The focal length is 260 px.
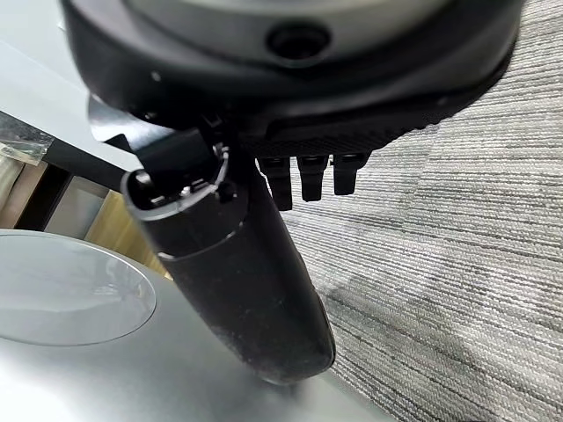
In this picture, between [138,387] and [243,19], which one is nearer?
[243,19]

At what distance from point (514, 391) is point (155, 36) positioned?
0.708ft

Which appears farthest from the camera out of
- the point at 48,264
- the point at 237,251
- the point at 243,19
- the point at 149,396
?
the point at 48,264

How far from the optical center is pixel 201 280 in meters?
0.066

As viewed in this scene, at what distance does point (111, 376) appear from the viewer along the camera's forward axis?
0.318ft

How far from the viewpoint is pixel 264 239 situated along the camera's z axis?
6.8cm

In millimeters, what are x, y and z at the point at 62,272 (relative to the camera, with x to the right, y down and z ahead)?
(-121, 30, 147)

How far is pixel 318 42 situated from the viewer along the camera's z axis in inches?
1.77

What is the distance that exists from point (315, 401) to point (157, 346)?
0.071 meters

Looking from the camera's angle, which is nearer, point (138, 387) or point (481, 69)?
point (481, 69)

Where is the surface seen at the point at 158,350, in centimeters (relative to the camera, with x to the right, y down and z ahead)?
(-5.0, 5.4, 10.9)

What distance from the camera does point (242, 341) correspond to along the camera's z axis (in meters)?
0.082

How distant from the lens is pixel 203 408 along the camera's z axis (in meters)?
0.099

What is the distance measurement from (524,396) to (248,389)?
0.486 feet

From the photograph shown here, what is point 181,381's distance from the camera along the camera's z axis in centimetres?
10.4

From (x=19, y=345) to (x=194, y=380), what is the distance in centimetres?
6.3

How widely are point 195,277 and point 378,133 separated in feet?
0.188

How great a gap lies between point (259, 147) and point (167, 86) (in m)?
0.026

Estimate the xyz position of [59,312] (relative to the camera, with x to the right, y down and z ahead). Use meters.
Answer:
(-0.096, 0.041, 0.115)

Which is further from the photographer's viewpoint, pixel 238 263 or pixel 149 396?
pixel 149 396

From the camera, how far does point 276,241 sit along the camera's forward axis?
0.072m

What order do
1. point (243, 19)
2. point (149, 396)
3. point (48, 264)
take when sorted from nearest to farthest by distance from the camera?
point (243, 19) < point (149, 396) < point (48, 264)

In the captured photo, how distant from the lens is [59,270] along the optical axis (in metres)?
0.149
